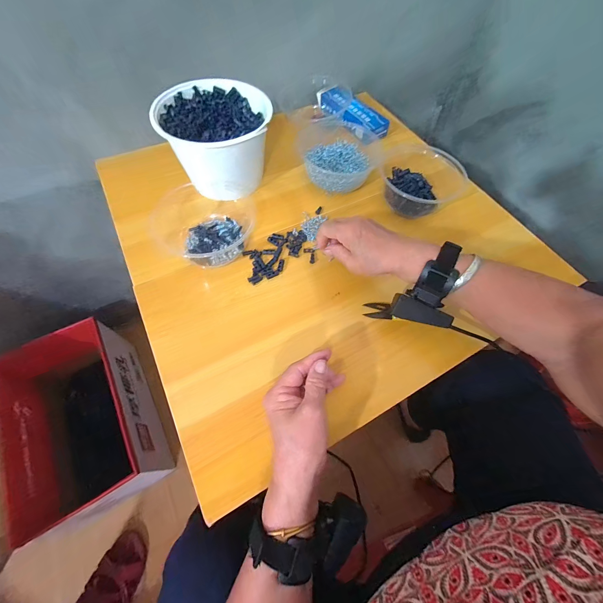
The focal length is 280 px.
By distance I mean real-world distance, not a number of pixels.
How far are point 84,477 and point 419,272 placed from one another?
88.0 centimetres

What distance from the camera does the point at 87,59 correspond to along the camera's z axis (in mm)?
423

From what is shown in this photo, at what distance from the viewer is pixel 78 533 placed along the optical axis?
650 mm

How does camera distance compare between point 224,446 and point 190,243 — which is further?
point 190,243

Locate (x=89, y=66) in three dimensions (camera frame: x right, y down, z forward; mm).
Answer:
(-324, -359, 428)

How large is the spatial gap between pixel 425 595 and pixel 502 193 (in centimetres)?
95.8

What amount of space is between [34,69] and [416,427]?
0.988m

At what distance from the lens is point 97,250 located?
0.621m

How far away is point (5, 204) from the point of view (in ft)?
1.661

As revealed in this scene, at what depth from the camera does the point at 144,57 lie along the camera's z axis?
18.28 inches

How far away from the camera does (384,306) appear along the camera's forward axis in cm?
38.5

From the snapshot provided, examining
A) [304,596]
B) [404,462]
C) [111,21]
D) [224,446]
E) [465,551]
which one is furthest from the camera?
[404,462]

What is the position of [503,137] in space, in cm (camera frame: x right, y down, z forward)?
(54.2, -44.0, 73.3)

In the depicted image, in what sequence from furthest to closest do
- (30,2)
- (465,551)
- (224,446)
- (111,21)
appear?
(111,21), (30,2), (224,446), (465,551)

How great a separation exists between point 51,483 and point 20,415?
0.530 feet

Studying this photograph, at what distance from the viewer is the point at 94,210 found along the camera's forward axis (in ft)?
1.842

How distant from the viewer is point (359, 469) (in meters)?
0.754

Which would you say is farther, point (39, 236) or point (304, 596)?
point (39, 236)

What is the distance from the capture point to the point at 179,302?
1.297 feet

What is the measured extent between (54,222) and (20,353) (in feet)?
1.151

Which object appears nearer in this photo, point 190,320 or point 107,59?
point 190,320

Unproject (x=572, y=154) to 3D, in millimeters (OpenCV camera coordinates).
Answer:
(613, -334, 614)

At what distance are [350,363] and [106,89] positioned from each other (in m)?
0.575
